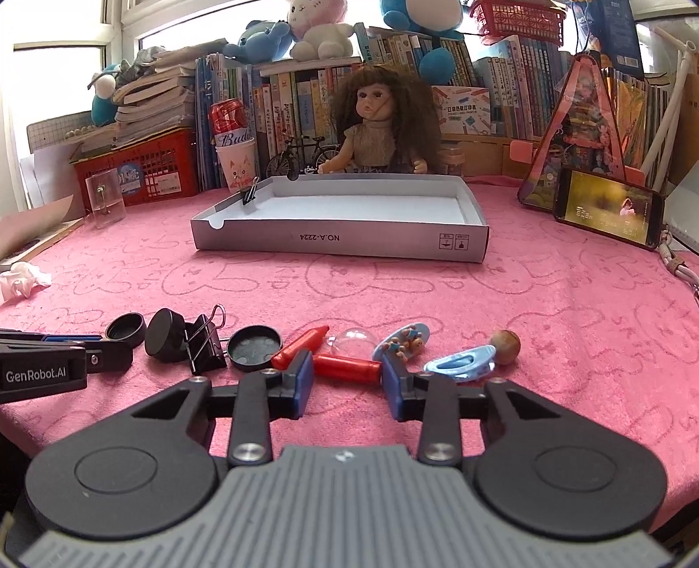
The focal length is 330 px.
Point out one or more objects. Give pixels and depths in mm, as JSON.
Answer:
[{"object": "red crayon", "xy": [345, 367], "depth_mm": 166}, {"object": "wooden bead", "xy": [504, 347], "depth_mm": 165}]

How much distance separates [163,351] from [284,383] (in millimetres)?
120

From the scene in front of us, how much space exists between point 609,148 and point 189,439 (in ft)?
1.748

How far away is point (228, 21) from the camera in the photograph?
0.642 meters

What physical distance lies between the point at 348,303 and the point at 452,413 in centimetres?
17.0

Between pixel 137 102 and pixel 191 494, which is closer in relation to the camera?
pixel 191 494

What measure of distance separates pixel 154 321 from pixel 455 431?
196 mm

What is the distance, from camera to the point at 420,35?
52.6 centimetres

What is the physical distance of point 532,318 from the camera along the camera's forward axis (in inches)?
8.14

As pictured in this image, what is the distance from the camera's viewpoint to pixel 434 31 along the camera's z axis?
1.751ft

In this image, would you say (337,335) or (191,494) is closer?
(191,494)

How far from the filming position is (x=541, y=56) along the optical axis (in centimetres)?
47.9

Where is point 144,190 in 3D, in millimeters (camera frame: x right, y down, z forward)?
(-477, -216, 634)

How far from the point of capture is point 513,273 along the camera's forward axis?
0.266 metres

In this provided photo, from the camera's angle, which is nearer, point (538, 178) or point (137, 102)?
point (538, 178)

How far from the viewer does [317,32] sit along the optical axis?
0.555 metres

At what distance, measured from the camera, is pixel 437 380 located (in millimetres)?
93

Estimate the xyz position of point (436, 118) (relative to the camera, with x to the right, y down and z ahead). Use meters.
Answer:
(0.145, -0.272, 0.480)
